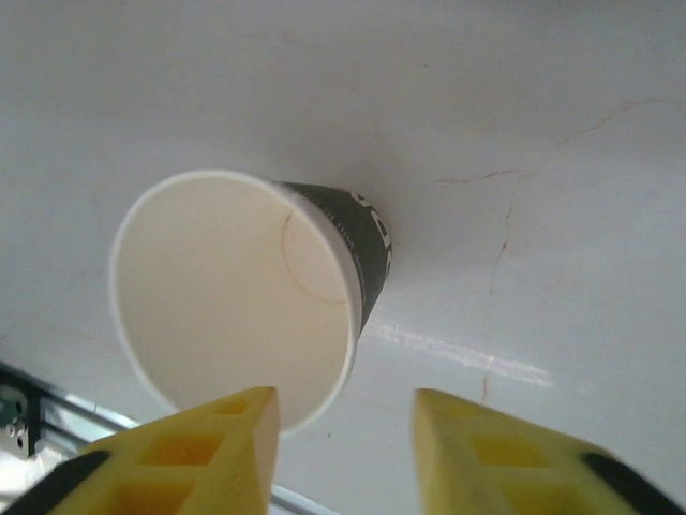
What depth would a depth sensor at the camera report for the spot at x=163, y=285, in cm? Digits only.
15.7
Please compute the straight-line distance between the spot at x=503, y=44 and the spot at x=163, y=285. Give it in cm. Digits only.
17.6
Looking at this photo, what's the depth of the spot at x=190, y=146, in cm? Digits only.
24.8
Would you say the spot at x=503, y=44 or the spot at x=390, y=408 is farther from the camera?
spot at x=390, y=408
